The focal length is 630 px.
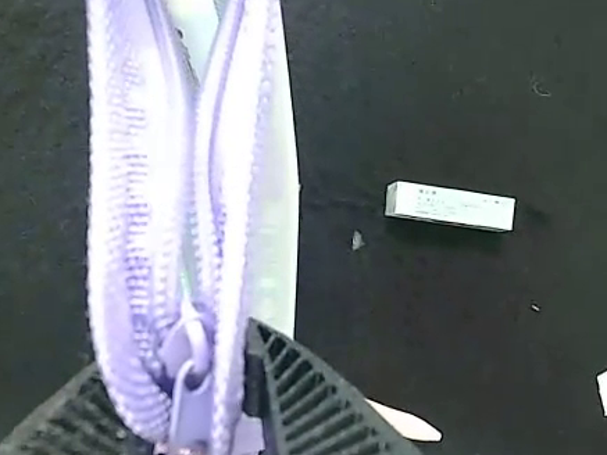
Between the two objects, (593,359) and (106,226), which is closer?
(106,226)

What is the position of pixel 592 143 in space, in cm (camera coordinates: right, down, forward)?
(14.4, -4.2, 33.1)

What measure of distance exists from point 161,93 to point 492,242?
23.6 centimetres

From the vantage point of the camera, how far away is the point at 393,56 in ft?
1.036

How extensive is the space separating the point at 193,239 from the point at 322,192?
0.192 metres

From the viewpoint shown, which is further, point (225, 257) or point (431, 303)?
point (431, 303)

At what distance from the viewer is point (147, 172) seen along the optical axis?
111 millimetres

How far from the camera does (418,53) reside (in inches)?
12.53

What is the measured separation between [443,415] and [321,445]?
0.227 meters

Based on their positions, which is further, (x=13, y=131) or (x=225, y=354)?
(x=13, y=131)

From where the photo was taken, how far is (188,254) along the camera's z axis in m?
0.115

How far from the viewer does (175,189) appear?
0.114 m

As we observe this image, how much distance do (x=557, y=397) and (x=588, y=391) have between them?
16mm

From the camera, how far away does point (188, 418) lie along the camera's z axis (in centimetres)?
10.9

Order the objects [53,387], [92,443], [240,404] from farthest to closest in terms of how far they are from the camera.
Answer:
[53,387] > [240,404] > [92,443]

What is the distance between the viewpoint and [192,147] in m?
0.117

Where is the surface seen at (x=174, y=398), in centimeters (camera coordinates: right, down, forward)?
(-2.3, 3.0, 10.8)

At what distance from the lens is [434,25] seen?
32.1 cm

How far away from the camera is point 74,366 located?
0.276 m

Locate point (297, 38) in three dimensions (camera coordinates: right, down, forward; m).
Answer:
(-0.003, -0.092, 0.308)

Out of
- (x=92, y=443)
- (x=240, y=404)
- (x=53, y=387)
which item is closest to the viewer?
(x=92, y=443)

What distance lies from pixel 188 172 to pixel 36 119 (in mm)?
199

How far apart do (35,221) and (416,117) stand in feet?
0.615
